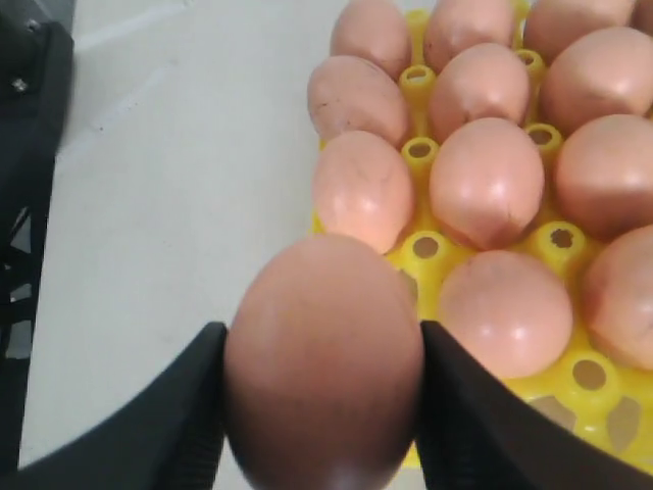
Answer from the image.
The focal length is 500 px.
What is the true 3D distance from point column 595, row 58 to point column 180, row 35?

roughly 309 mm

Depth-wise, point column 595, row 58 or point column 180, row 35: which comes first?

Point column 595, row 58, I think.

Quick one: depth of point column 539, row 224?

Approximately 193 mm.

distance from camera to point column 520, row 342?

Close to 153 mm.

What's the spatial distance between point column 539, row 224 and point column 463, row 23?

101 mm or so.

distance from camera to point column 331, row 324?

About 94 mm.

